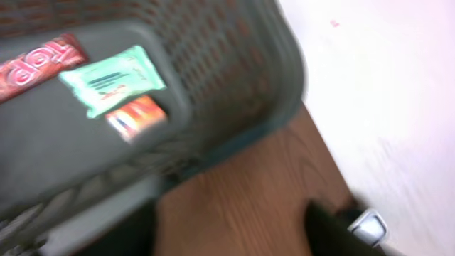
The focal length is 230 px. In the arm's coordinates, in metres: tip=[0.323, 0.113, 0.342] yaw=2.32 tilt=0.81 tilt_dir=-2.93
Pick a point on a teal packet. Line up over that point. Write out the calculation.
Teal packet: pixel (122, 77)
Where the gripper would land: (165, 194)
Error right in the picture ≈ -0.034 m
Error up in the picture ≈ 0.175 m
Picture right, in the arm's axes = (cos(yaw), sin(yaw)) = (cos(2.32), sin(2.32)) = (-0.681, 0.732)
Picture up, in the arm's axes = (-sin(yaw), cos(yaw)) = (-0.732, -0.681)
Move = error right × picture right + error up × picture up = -0.034 × (-0.681, 0.732) + 0.175 × (-0.732, -0.681) = (-0.105, -0.144) m
Target = tip + move = (0.323, 0.113) + (-0.105, -0.144) = (0.218, -0.031) m
Length of the move = √((-0.105)² + (-0.144)²) = 0.178 m
Lined up before moving (within 0.02 m)? 0.178 ≥ 0.02, so no
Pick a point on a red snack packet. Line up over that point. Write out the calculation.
Red snack packet: pixel (37, 65)
Where the gripper would land: (165, 194)
Error right in the picture ≈ -0.146 m
Error up in the picture ≈ 0.170 m
Picture right, in the arm's axes = (cos(yaw), sin(yaw)) = (cos(2.32), sin(2.32)) = (-0.681, 0.732)
Picture up, in the arm's axes = (-sin(yaw), cos(yaw)) = (-0.732, -0.681)
Move = error right × picture right + error up × picture up = -0.146 × (-0.681, 0.732) + 0.170 × (-0.732, -0.681) = (-0.025, -0.223) m
Target = tip + move = (0.323, 0.113) + (-0.025, -0.223) = (0.298, -0.110) m
Length of the move = √((-0.025)² + (-0.223)²) = 0.224 m
Lined up before moving (within 0.02 m)? 0.224 ≥ 0.02, so no
